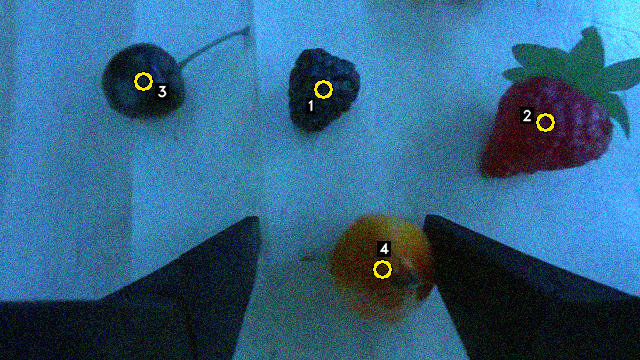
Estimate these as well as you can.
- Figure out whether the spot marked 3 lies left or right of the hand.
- Left
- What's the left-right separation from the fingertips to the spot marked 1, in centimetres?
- 0.9 cm to the left
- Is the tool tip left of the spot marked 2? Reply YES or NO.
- YES
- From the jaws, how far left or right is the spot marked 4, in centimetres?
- 0.5 cm to the right
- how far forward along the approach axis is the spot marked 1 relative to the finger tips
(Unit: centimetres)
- ~1.0 cm
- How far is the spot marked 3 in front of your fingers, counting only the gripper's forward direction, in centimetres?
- ~0.6 cm
